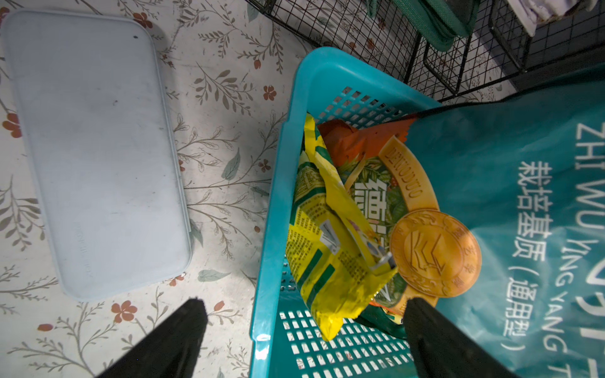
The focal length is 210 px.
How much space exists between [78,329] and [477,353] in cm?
28.1

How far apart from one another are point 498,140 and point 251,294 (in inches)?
9.87

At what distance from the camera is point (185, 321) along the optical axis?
81 mm

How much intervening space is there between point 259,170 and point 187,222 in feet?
0.293

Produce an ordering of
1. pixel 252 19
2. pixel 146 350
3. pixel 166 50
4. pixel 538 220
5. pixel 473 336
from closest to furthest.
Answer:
pixel 146 350
pixel 538 220
pixel 473 336
pixel 166 50
pixel 252 19

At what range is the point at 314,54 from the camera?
0.501 feet

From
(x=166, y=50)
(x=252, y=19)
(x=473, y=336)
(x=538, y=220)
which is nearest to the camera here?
(x=538, y=220)

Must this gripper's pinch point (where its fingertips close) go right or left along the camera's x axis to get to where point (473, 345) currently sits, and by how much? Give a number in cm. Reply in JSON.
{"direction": "right", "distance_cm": 5.3}

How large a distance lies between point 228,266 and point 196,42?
22.2cm

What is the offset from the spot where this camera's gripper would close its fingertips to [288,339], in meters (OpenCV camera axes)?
(-0.013, 0.090, 0.114)

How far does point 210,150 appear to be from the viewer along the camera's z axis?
0.732 ft

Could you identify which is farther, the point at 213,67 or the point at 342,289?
the point at 213,67

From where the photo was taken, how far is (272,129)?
0.250 m

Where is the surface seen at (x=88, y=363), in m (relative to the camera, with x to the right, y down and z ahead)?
(-0.187, 0.145, 0.185)

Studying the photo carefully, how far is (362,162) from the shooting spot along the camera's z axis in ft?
0.575

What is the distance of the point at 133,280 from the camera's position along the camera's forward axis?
0.572 ft

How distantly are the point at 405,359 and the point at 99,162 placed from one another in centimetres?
33.1

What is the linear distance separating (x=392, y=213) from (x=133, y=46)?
236mm

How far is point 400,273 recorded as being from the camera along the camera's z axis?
149mm

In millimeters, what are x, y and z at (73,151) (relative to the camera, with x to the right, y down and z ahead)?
(-169, -25, 156)

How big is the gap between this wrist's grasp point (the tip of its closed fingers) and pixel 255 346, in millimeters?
72

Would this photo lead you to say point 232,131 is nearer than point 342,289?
No

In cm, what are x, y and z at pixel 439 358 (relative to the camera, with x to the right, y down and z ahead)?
(4.7, 5.5, 7.2)

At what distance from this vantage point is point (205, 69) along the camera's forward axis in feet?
0.720

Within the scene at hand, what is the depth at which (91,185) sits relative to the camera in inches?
6.32

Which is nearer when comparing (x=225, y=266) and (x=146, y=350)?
(x=146, y=350)

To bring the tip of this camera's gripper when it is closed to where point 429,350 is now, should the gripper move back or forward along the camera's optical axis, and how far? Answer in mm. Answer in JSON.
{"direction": "back", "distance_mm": 18}
